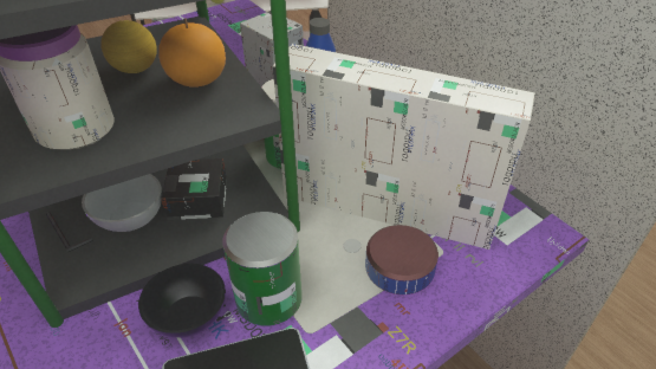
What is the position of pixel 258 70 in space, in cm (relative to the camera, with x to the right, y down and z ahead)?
(-11.1, -18.1, 87.0)

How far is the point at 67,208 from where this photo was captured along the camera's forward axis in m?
0.695

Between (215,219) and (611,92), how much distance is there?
62.5 centimetres

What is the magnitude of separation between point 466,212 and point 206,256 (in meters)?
0.314

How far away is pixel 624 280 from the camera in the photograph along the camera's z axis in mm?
1614

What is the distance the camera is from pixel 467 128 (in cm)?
55.6

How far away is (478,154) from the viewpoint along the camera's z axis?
22.52 inches

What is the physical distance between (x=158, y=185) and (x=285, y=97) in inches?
8.77

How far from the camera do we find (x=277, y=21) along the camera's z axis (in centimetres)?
49.1

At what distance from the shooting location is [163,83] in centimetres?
61.9

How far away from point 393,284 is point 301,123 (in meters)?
0.215

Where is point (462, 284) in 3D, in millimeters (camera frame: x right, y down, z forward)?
(160, 119, 622)

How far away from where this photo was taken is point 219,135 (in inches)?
21.64

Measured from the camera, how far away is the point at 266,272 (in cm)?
51.7

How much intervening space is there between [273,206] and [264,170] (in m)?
0.092

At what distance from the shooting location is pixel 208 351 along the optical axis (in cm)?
55.5

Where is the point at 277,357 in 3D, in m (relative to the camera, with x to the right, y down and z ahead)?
(-0.052, 0.179, 0.548)
